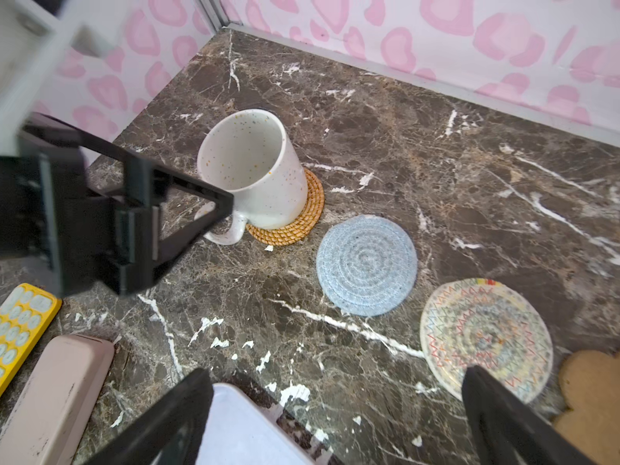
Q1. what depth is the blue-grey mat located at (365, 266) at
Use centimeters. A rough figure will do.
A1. approx. 28 centimeters

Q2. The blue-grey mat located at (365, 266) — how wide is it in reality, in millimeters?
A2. approx. 107 millimeters

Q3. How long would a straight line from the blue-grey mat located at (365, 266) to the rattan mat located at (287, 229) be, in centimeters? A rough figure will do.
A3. approx. 10 centimeters

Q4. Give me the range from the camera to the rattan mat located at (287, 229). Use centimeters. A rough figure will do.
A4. approx. 32 centimeters

